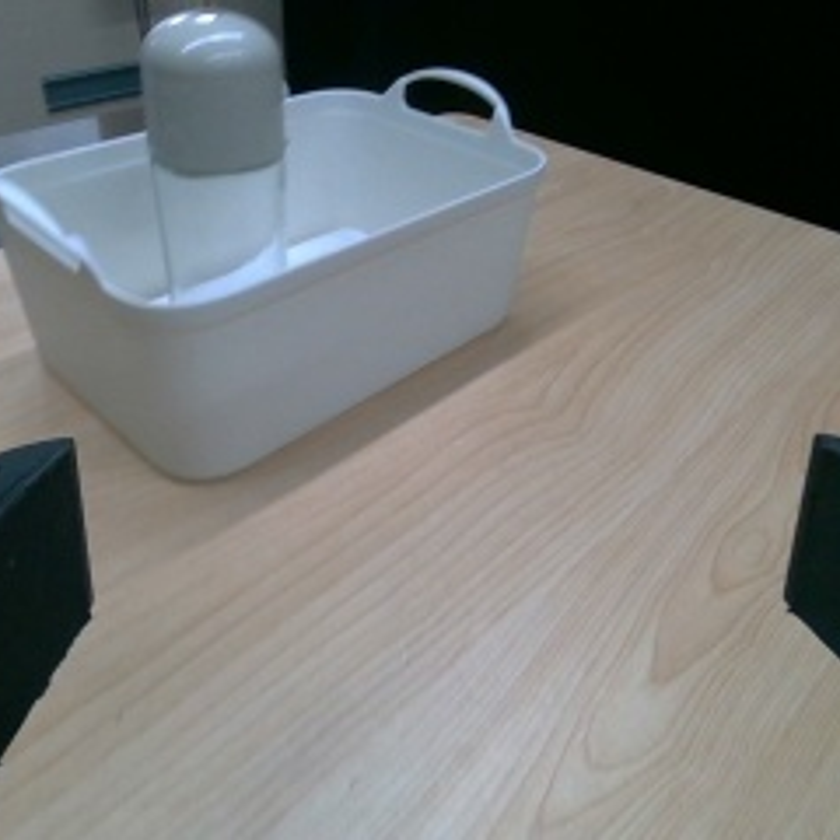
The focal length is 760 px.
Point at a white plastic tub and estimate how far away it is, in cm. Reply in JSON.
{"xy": [215, 369], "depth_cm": 29.8}
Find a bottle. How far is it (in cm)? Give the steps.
Position in the image: (211, 54)
Opposite edges: (153, 158), (285, 145)
Apparent span = sqrt((285 - 153)**2 + (158 - 145)**2) = 133 px
Real span ~ 5.7 cm
Depth = focal length * real span / apparent span = 760 * 5.7 / 133 = 32.6 cm
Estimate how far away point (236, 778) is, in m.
0.24
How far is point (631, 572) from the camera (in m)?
0.31
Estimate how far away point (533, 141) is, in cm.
70.0
